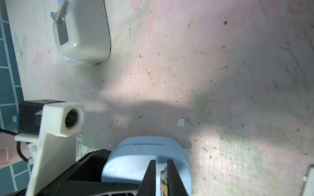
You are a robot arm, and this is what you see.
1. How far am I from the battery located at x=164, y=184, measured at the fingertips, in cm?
1.4
